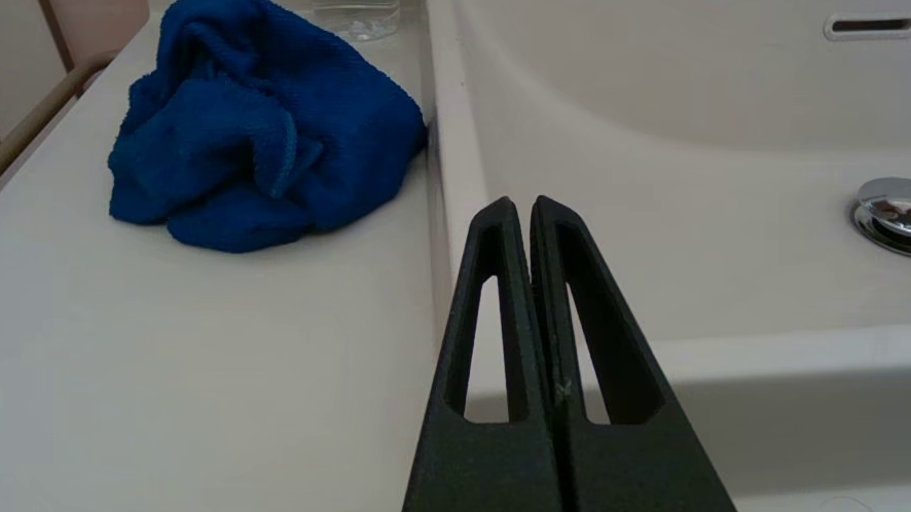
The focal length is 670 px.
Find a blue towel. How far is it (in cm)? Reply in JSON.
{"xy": [274, 135], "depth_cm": 26.2}
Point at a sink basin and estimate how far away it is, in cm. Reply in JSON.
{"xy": [694, 78], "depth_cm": 47.5}
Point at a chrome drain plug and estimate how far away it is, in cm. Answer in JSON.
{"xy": [909, 214], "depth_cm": 42.5}
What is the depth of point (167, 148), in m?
0.285
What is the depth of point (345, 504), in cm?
20.8
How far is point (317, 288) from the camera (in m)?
0.286
